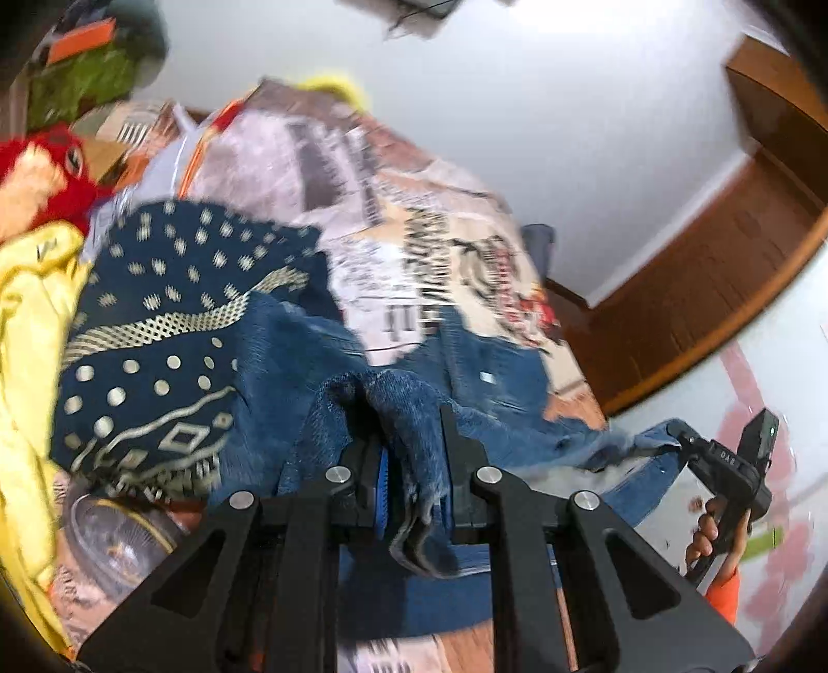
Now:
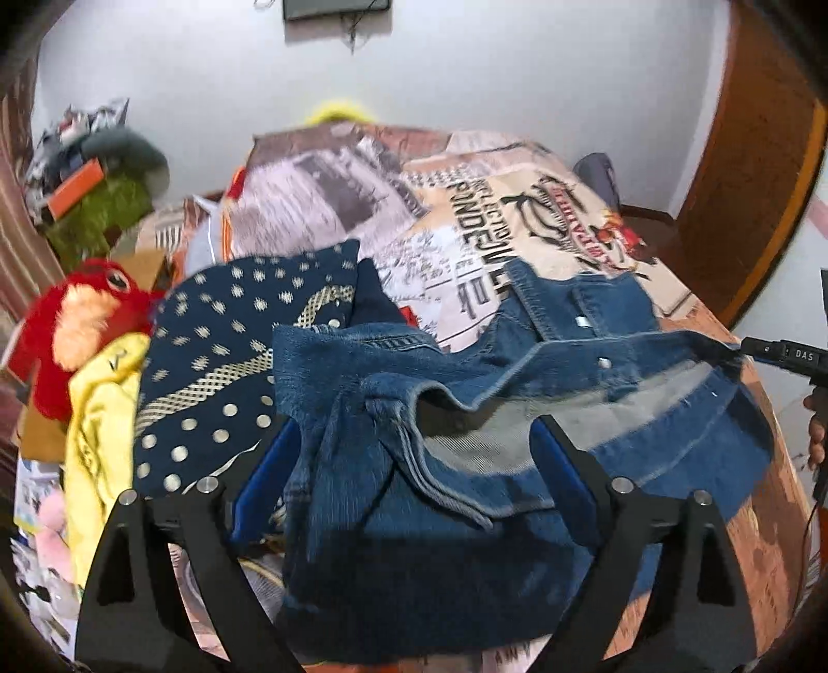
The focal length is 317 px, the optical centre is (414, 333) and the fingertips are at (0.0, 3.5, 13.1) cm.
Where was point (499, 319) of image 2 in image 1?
[420, 352]
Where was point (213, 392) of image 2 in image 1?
[160, 338]
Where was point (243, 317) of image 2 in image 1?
[200, 266]
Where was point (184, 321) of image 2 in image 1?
[143, 248]
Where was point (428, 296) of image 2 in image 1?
[359, 305]
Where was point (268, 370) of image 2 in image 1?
[213, 331]
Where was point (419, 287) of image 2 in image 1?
[354, 293]
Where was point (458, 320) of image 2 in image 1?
[380, 337]
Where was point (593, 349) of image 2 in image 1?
[493, 405]
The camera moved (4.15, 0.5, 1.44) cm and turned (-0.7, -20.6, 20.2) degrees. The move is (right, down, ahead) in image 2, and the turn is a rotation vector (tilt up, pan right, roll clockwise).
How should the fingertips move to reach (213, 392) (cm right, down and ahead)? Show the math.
Same point in image 1: (160, 338)
Lens distortion: too large to triangulate
Estimated depth ≈ 15.1 cm
Right of the camera ≈ -11.3 cm
Down from the camera ≈ 3.3 cm
From the fingertips = (right, down, depth) - fingertips = (-11.3, 3.3, 15.1) - (0.0, 3.5, 13.1) = (-11.3, -0.2, 2.0) cm
Between the fingers? no
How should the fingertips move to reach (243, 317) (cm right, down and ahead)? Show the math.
Same point in image 1: (200, 266)
Lens distortion: too large to triangulate
Estimated depth ≈ 21.2 cm
Right of the camera ≈ -12.8 cm
Down from the camera ≈ -1.2 cm
From the fingertips = (right, down, depth) - fingertips = (-12.8, -1.2, 21.2) - (0.0, 3.5, 13.1) = (-12.8, -4.7, 8.1) cm
Between the fingers? no
